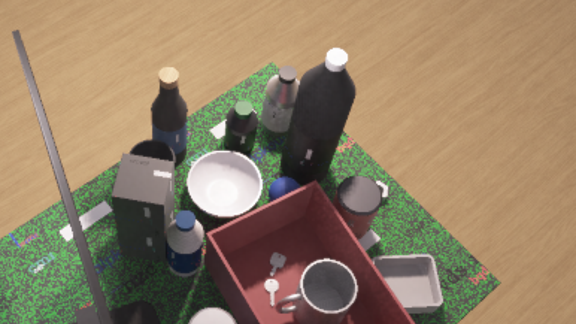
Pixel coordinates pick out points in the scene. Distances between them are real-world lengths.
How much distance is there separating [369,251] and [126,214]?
434 mm

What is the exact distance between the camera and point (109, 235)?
48.35 inches

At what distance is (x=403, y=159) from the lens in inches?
97.45

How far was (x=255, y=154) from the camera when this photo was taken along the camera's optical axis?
4.412 ft

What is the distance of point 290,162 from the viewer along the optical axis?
128.3 cm

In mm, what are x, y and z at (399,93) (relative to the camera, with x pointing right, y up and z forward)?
(382, 235, 2609)

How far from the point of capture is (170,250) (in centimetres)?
113.7

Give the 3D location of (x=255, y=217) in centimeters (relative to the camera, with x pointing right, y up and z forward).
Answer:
(-5.1, -8.8, 116.8)

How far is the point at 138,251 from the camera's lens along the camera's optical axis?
119.0 cm

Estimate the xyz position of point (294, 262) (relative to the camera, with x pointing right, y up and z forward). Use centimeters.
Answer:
(1.1, -16.8, 124.6)

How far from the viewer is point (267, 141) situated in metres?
1.362

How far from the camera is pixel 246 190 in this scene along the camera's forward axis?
4.250ft

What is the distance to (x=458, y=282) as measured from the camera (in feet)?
4.166
